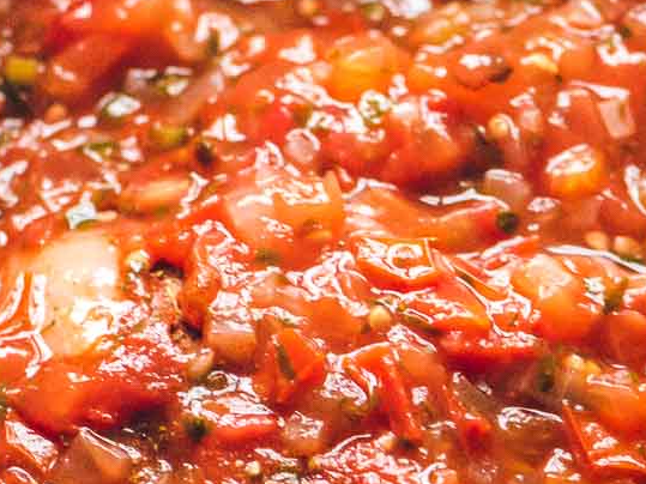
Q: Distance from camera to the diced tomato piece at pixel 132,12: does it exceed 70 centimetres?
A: No.
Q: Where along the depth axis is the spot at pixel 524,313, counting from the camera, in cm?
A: 40.4
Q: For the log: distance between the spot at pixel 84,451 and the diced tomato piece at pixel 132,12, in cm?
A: 7.0
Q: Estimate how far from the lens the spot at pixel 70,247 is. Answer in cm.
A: 41.7
